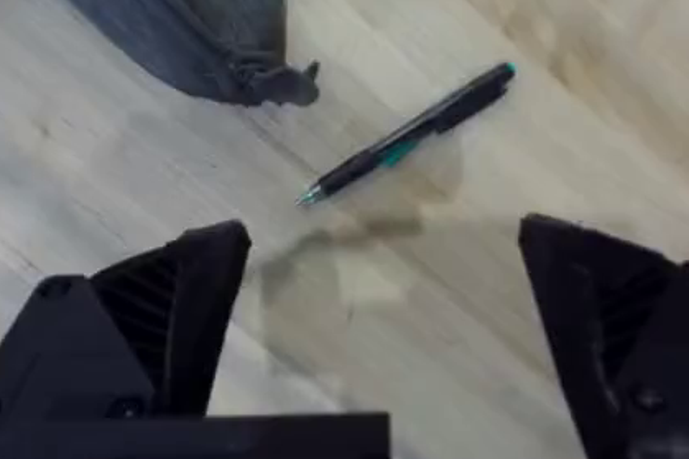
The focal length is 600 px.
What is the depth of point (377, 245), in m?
0.346
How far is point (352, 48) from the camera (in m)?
0.346
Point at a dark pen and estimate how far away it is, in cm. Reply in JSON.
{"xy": [410, 132], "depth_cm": 33.9}
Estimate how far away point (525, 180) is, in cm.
34.9
